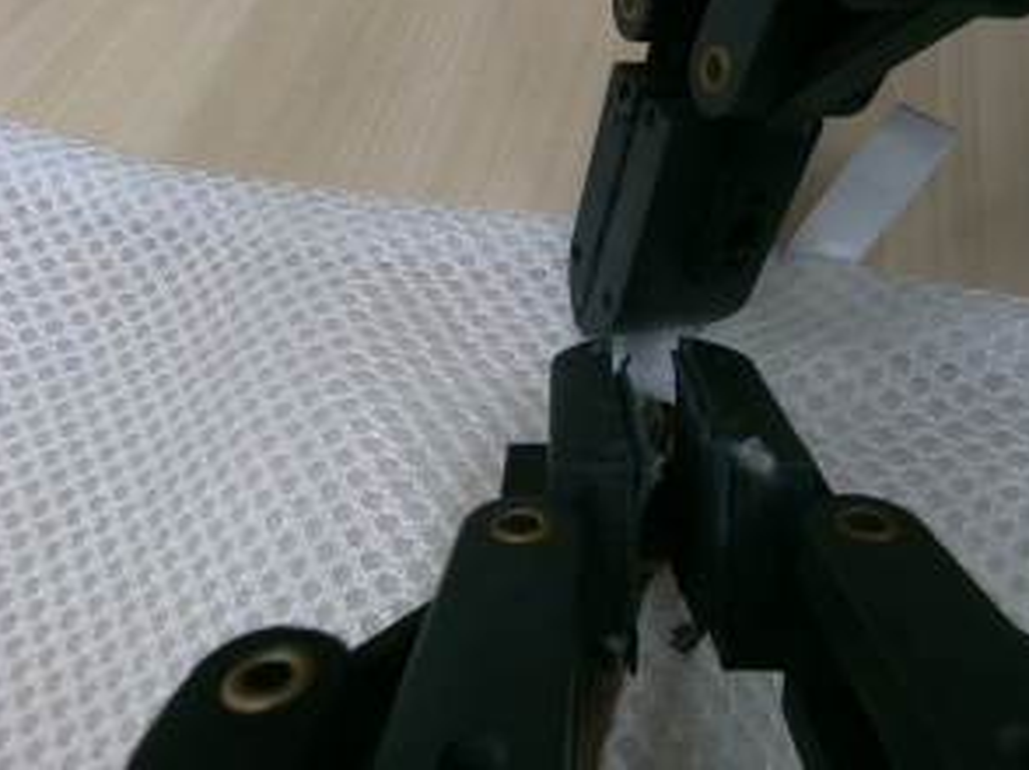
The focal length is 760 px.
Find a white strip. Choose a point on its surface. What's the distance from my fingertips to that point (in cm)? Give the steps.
Where the fingertips would meet: at (649, 400), depth: about 11.4 cm
White strip: at (897, 162), depth: about 12.4 cm
Ahead = object depth - fingertip depth = 12.4 - 11.4 = 1.0 cm
Right of the fingertips: about 4.2 cm
Down from the fingertips: about -3.8 cm
Straight-line distance = sqrt(ahead^2 + right^2 + down^2) = sqrt(1.0^2 + 4.2^2 + (-3.8)^2) = 5.8 cm
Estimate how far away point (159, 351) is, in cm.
12.6
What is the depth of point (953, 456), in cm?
10.7
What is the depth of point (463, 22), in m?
0.168
